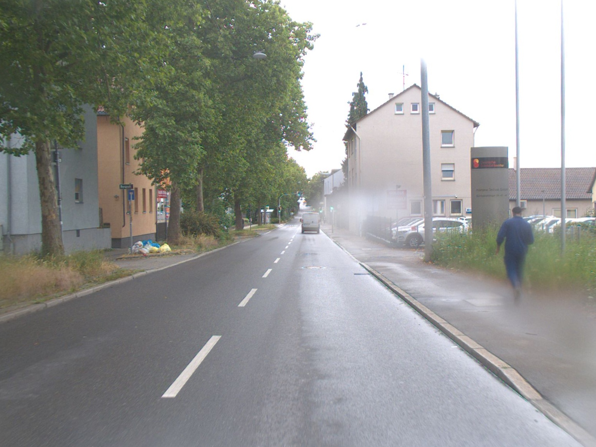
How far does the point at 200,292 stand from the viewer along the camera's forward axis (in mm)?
13852

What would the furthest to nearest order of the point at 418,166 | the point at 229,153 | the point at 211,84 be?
the point at 418,166 → the point at 229,153 → the point at 211,84

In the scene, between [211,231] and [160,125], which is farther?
[211,231]

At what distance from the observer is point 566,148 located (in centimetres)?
1399

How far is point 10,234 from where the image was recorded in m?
26.0

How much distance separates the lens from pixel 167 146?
25.1 m

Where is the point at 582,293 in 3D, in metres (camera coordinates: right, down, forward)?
(4.88, 1.15, 10.52)

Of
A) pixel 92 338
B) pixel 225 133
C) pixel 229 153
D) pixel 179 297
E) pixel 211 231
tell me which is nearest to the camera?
pixel 92 338

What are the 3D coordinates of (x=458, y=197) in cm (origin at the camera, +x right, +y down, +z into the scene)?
(1436, -219, 5525)

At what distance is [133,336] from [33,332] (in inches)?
55.4

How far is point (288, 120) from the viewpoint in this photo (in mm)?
58132

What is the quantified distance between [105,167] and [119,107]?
20740 millimetres

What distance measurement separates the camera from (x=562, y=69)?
45.7ft

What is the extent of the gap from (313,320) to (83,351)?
3.66m

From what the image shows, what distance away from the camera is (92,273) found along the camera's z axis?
15204mm

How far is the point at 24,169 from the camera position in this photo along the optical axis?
1028 inches

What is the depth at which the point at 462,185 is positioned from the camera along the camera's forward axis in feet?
181

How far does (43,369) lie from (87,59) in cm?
840

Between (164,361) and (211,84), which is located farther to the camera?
(211,84)

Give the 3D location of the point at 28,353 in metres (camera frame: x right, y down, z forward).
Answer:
(-3.13, 1.44, 7.41)

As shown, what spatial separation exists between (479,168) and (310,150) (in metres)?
44.0

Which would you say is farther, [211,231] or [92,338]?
[211,231]

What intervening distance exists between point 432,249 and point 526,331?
45.7 feet
